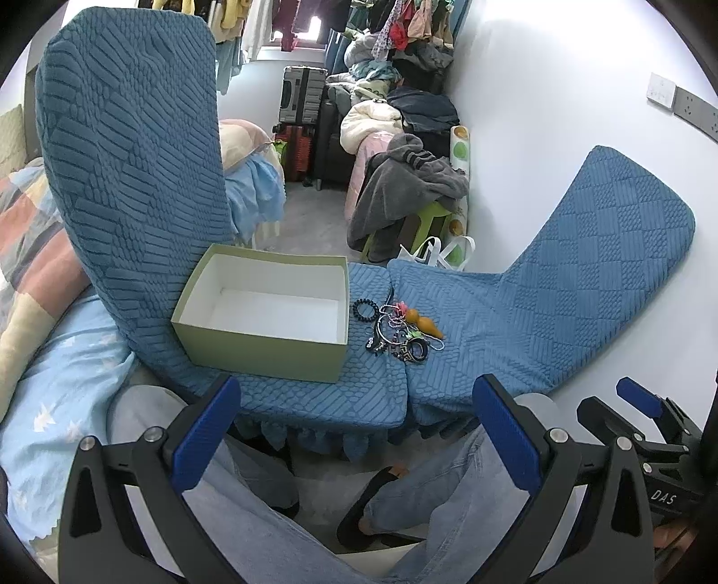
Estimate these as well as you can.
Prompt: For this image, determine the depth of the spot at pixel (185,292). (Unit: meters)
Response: It's roughly 0.346 meters from the lens.

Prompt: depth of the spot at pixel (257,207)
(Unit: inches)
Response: Approximately 28.2 inches.

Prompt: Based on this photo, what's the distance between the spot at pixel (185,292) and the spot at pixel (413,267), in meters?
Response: It's about 0.500 meters.

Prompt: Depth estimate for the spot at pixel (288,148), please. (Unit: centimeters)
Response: Its depth is about 158.6 centimeters.

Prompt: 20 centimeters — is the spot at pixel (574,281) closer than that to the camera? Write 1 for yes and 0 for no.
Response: 0

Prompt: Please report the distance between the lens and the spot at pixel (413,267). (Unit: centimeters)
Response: About 65.5 centimeters.

